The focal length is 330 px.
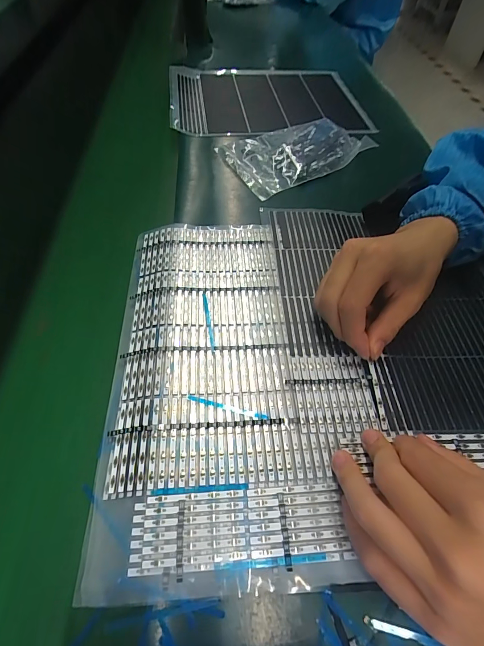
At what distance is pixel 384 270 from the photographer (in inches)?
9.47

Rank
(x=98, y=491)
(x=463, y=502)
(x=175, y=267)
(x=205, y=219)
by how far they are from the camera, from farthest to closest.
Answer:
(x=205, y=219), (x=175, y=267), (x=98, y=491), (x=463, y=502)

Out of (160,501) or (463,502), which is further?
(160,501)

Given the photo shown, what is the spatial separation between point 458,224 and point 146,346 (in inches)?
11.62

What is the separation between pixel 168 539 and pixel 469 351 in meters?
0.28

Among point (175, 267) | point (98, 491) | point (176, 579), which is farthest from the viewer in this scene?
point (175, 267)

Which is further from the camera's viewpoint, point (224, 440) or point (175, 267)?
point (175, 267)

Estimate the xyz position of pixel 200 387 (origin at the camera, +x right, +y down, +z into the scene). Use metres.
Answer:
(-0.032, 0.049, 0.254)

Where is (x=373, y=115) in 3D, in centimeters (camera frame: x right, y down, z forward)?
(21.1, -33.2, 53.0)

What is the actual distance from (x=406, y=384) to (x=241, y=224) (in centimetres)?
23.0

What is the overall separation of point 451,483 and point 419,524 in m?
0.03

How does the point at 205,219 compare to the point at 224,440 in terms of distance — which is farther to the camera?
the point at 205,219

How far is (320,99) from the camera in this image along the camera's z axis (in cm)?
68.1

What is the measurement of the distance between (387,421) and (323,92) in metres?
0.69

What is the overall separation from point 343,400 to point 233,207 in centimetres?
24.9

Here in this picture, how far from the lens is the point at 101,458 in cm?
23.3

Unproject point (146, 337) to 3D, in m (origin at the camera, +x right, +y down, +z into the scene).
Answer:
(-0.080, 0.012, 0.277)

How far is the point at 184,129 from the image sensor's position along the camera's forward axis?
46.8 centimetres

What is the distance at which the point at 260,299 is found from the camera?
304 mm

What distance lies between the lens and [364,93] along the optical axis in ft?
2.84

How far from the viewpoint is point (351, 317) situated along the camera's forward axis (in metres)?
0.25

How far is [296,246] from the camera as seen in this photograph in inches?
13.51

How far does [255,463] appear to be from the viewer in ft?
0.74
